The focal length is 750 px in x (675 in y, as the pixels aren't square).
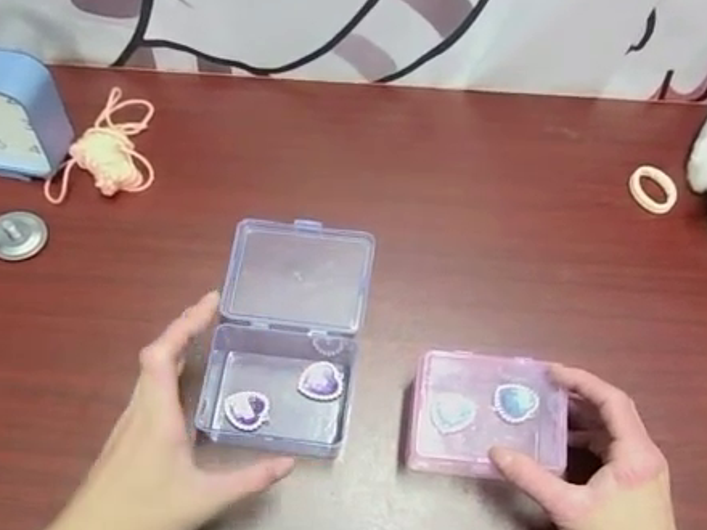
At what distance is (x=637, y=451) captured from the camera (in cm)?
43.6

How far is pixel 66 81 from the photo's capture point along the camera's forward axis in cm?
68.6

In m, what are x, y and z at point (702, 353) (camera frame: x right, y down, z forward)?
(0.259, 0.075, 0.568)

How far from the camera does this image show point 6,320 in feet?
1.823

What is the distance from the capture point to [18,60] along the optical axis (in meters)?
0.554

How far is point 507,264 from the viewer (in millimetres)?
603

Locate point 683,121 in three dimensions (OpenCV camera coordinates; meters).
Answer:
(0.280, -0.131, 0.688)

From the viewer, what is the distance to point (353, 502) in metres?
0.496

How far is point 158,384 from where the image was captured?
0.402 metres

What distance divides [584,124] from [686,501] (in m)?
0.355

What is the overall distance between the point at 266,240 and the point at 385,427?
17.0 cm

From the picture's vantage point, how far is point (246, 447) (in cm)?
51.0

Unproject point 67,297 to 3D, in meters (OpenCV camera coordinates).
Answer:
(-0.220, 0.028, 0.567)

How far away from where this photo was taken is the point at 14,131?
60.0 centimetres
